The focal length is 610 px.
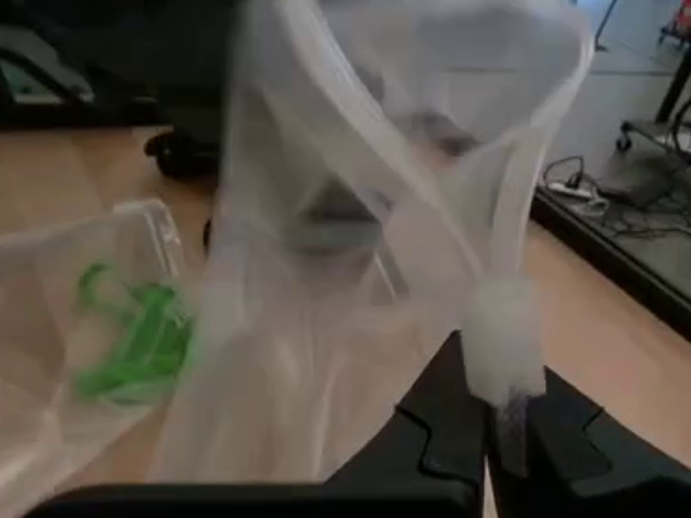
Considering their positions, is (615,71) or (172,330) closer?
(172,330)

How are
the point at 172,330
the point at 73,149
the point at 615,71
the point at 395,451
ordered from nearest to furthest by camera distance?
the point at 395,451 < the point at 172,330 < the point at 73,149 < the point at 615,71

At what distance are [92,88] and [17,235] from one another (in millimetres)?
159

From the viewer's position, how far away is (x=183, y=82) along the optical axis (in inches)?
6.79

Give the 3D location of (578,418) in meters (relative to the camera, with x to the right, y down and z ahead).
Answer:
(0.027, 0.019, 0.069)

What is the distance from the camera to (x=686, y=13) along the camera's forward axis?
4.275 meters

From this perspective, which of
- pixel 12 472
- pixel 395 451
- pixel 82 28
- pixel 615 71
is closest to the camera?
pixel 395 451

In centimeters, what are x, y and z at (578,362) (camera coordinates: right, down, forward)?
(13.7, 6.1, 34.2)

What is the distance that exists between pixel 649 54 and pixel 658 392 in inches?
172.84

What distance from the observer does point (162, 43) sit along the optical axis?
0.546 feet

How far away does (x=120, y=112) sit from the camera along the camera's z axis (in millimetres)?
467

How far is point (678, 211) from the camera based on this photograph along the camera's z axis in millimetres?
2251

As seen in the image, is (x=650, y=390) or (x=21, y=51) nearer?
(x=650, y=390)

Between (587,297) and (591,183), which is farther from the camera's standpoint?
(591,183)

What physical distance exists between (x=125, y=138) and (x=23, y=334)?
0.206m

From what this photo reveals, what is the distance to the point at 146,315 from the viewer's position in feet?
1.012

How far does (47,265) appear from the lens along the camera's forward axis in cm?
32.9

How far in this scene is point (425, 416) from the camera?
0.072m

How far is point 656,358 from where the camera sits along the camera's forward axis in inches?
14.12

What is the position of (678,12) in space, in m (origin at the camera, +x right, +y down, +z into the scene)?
(2.568, -1.908, 4.368)

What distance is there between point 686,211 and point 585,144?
57.4 centimetres

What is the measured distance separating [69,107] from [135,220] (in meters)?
0.136

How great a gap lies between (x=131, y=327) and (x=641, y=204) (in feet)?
7.648
